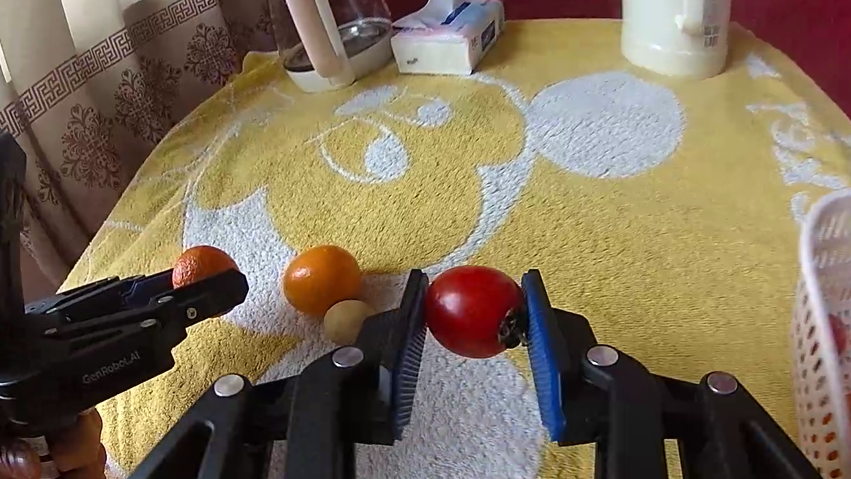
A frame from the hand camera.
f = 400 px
Q: Is the red fruit seen at (470, 303) small enough across to fit a 0.06 m opening? (yes/no)
A: Yes
Q: For this image, determine the depth of the red fruit seen at (470, 303).
A: About 0.108 m
